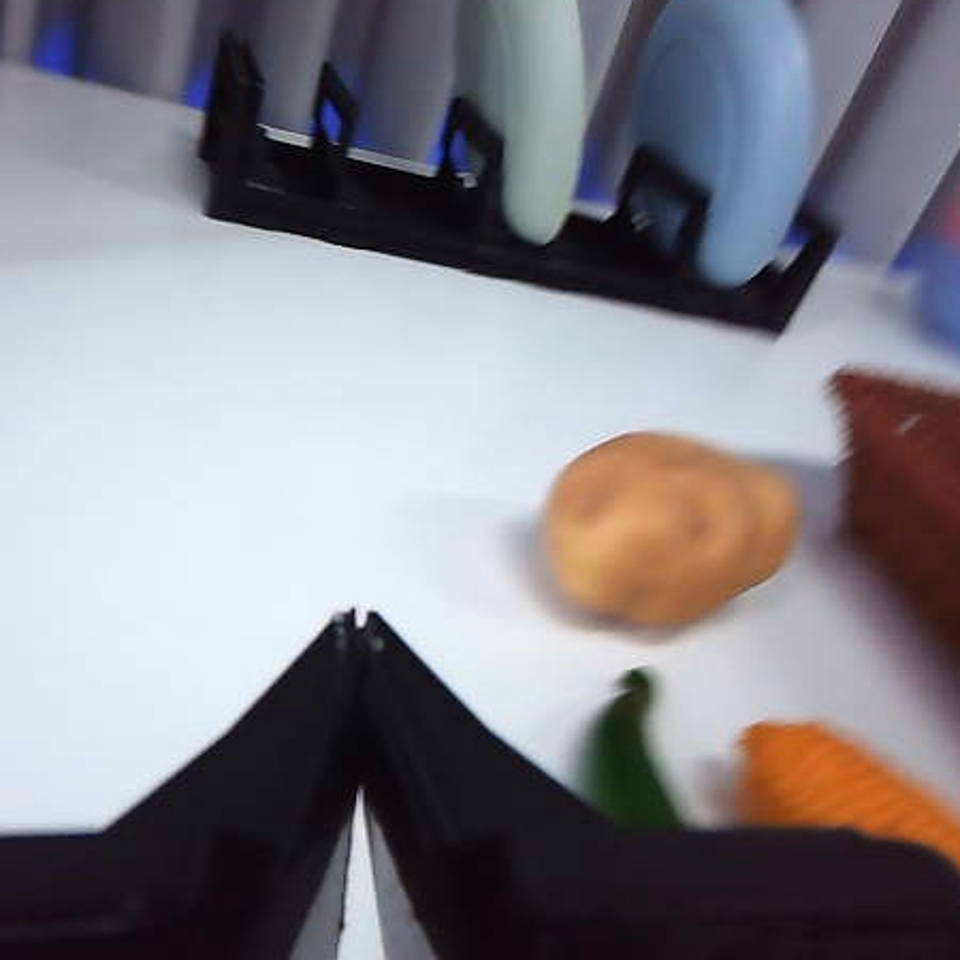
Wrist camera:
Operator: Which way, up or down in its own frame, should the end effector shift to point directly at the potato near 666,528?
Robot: Down.
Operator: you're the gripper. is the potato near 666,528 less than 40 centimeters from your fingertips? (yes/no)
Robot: Yes.
